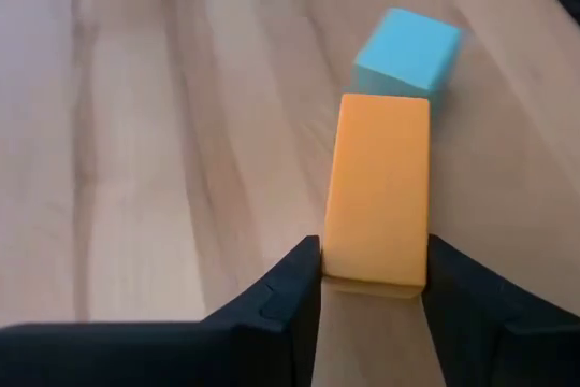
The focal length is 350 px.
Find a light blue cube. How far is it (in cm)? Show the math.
Location: (409, 54)
Opposite edges: (363, 46), (449, 74)
Apparent size = sqrt((449 - 363)**2 + (74 - 46)**2) = 90 px
Physical size ~ 3.1 cm
Distance from the camera = focal length * physical size / apparent size = 350 * 3.1 / 90 = 12.1 cm
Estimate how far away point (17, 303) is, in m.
0.12
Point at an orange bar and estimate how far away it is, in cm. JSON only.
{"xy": [376, 184], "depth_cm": 10.0}
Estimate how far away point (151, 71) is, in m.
0.16
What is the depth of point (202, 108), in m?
0.15
